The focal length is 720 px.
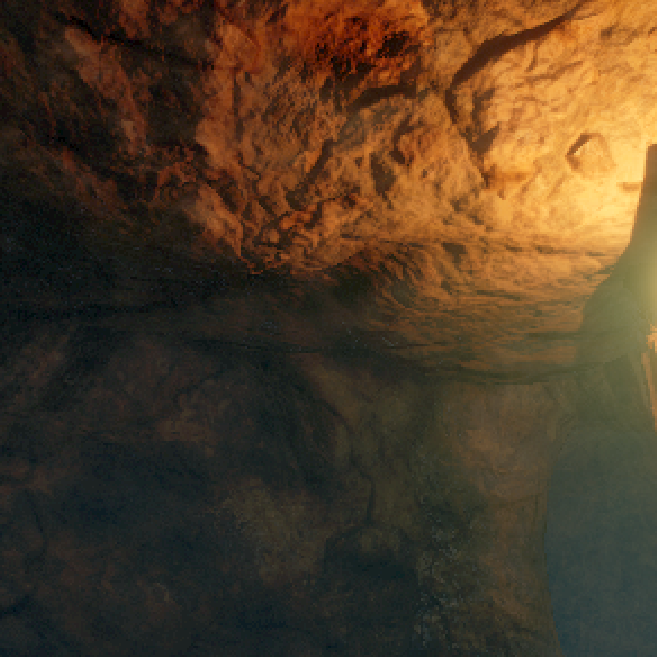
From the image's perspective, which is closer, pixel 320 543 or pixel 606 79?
pixel 606 79

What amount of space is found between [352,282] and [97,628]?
4.82m

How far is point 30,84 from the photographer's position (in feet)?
14.2

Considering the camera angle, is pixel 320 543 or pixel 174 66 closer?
pixel 174 66

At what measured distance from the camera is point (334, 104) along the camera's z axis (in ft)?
14.2

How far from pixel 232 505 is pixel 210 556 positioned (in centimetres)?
66

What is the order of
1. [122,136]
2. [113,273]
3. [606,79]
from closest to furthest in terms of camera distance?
1. [606,79]
2. [122,136]
3. [113,273]

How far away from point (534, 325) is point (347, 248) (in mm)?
2696

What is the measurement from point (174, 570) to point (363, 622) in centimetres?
246

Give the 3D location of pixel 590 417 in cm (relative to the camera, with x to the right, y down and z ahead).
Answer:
(362, 120, 960)

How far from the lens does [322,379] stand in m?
9.09

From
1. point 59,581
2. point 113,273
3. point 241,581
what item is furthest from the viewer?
point 241,581

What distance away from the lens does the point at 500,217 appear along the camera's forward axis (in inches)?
196

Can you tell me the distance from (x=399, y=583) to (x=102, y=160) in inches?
275

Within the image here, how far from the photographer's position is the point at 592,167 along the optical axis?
15.1ft

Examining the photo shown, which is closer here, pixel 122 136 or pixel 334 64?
pixel 334 64

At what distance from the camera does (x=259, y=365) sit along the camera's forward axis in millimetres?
9021

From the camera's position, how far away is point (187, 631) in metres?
8.59

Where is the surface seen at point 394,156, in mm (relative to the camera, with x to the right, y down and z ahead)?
(442, -1104, 4516)

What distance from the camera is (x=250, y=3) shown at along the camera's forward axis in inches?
154

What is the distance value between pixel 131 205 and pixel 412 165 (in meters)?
1.92

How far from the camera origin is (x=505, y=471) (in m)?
8.98

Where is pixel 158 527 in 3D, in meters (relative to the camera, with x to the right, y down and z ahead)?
(-2.01, 2.41, 9.21)
